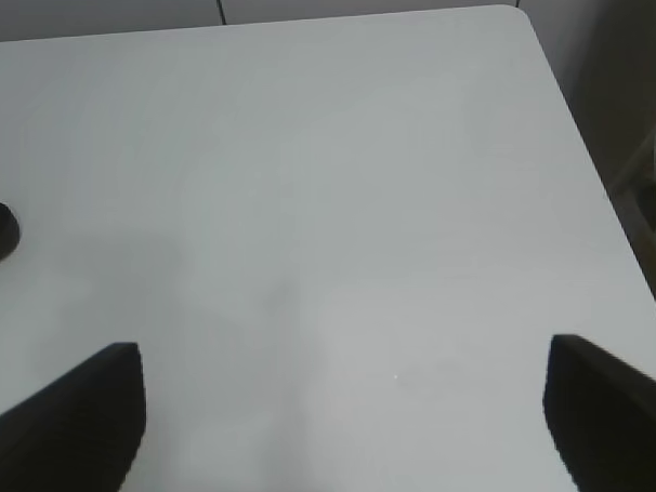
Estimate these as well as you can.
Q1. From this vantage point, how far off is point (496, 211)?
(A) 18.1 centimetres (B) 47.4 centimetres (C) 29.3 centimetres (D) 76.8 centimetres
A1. (B)

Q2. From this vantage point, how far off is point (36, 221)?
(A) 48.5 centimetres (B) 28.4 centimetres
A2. (A)

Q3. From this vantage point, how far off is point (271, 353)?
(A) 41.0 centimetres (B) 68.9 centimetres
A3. (A)

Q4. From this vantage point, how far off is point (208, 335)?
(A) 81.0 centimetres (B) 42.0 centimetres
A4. (B)

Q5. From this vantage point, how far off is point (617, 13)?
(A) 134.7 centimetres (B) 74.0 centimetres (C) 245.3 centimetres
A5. (B)

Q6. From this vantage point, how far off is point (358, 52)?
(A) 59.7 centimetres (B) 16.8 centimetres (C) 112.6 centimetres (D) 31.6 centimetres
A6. (A)

